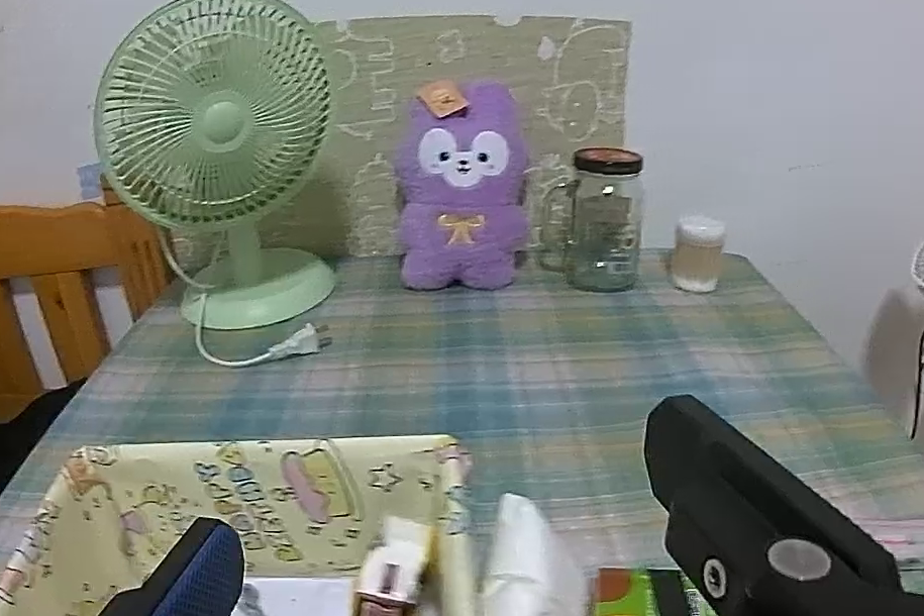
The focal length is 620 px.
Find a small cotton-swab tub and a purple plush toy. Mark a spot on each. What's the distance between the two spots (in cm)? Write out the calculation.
Small cotton-swab tub: pixel (698, 254), depth ≈ 63.1 cm
Purple plush toy: pixel (458, 197), depth ≈ 60.9 cm
Offset across the image ≈ 25.7 cm
Depth offset = 63.1 - 60.9 = 2.2 cm
Distance = √(offset across the image² + depth offset²) = √(25.7² + 2.2²) = 25.8 cm
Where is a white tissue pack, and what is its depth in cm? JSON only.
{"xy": [529, 599], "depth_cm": 23.1}
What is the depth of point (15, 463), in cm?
69.9
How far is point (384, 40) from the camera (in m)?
0.616
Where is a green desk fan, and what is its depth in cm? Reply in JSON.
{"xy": [228, 157], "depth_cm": 46.2}
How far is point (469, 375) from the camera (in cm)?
50.7
